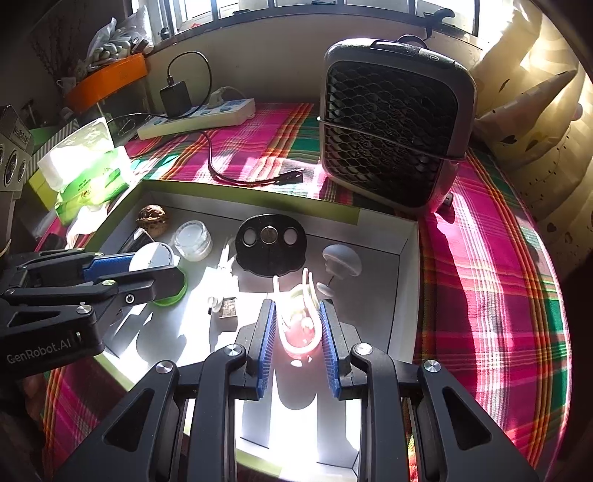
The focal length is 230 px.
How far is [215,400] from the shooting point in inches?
2.07

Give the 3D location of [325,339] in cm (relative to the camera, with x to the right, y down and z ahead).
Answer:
(1.3, 4.0, 9.4)

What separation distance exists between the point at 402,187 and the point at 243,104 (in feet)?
0.99

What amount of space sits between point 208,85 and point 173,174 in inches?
13.89

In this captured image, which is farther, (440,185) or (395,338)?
(440,185)

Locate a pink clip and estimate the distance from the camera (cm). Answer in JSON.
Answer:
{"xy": [298, 334], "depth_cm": 11.3}

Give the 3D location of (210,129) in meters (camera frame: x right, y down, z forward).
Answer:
(-0.141, -0.200, 0.326)

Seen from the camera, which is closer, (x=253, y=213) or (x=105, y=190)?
(x=253, y=213)

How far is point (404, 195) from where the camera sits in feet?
0.51

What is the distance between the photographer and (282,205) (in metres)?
0.15

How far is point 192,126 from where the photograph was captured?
0.33 metres

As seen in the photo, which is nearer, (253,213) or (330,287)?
(330,287)

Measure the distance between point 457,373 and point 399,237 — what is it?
9.8 centimetres

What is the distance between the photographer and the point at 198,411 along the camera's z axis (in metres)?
0.05

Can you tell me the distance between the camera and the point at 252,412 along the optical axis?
98 mm

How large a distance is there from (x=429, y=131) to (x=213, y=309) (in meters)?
0.18

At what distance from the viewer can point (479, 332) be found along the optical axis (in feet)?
0.36

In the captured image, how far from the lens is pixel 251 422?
94mm
